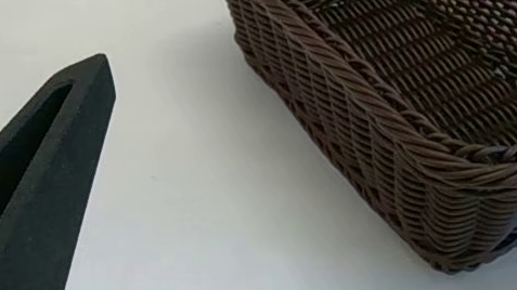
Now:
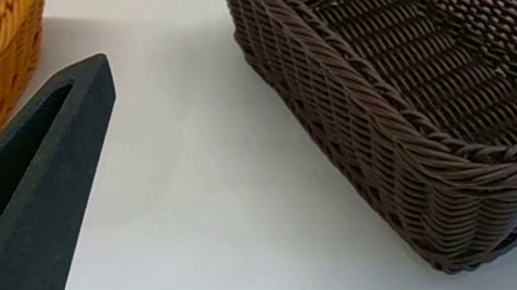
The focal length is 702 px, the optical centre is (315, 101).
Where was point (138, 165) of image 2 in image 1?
[138, 165]
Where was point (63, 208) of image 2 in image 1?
on the gripper
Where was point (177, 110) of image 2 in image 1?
[177, 111]
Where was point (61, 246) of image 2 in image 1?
on the gripper
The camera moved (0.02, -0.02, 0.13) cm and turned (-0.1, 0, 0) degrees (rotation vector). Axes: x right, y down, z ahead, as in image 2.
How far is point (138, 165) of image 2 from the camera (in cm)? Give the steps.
Same point in image 1: (138, 165)
Lens distortion: small
Corrected for the turn = (138, 165) rotated by (0.1, 0, 0) degrees = (138, 164)
Shift in y = 164 - 165 = -1 px, too small to triangulate
Depth ~ 38.4 cm
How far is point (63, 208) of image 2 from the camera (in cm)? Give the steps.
Same point in image 1: it moves with the camera, so can't triangulate
Depth ~ 9.9 cm
